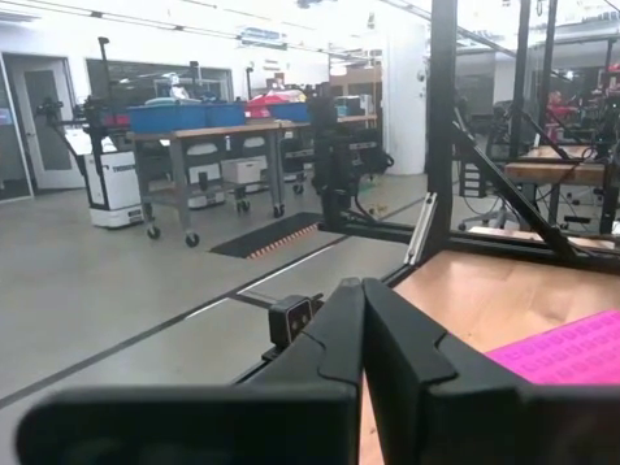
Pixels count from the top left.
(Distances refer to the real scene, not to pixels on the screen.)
Question: How far from the spot at pixel <399, 33> is the spot at pixel <368, 95>? A rough figure will do. Tell me briefly.
Answer: It comes to 0.8 metres.

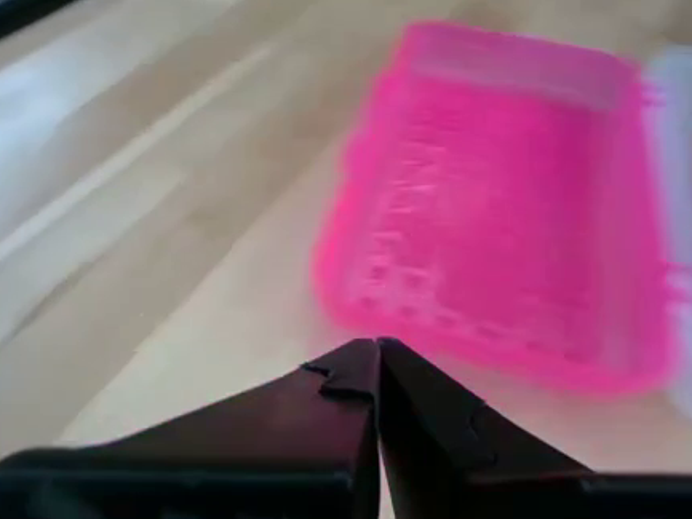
Question: How far from the spot at pixel <352, 77> is the spot at pixel <119, 21>? A rough figure will do. Tell me briefly.
Answer: It comes to 0.2 metres.

